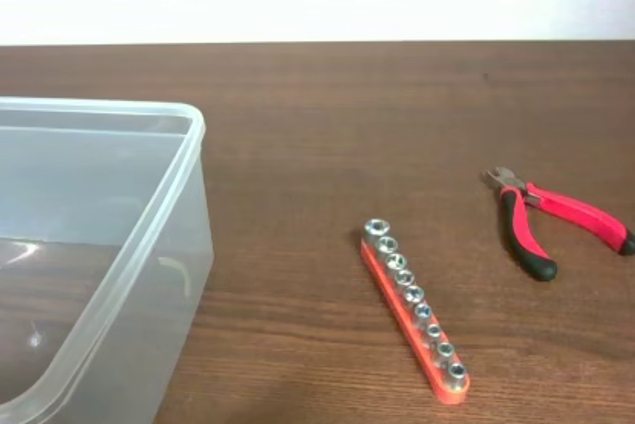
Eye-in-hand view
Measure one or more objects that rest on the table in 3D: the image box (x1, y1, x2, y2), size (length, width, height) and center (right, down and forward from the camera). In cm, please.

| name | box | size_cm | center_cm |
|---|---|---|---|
| red socket set | [360, 219, 470, 404] | [11.6, 1.8, 2.2] | [5.1, 5.3, 27.4] |

